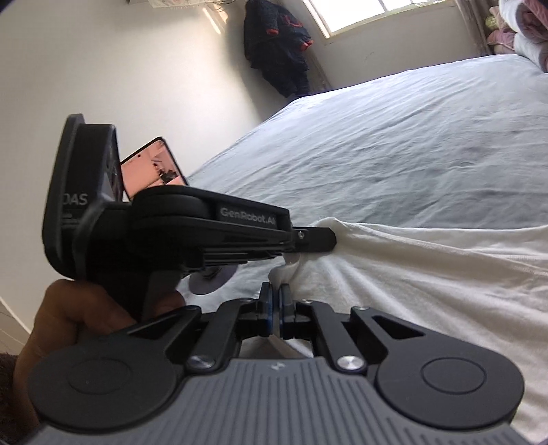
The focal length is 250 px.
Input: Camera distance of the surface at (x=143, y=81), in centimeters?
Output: 139.4cm.
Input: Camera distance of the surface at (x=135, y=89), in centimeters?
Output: 136.1cm.
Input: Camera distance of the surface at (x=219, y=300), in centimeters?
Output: 27.0cm.
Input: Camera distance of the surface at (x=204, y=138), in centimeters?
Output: 178.8cm.
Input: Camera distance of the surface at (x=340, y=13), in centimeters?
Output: 174.9cm.
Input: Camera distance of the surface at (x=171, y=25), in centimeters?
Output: 147.3cm.
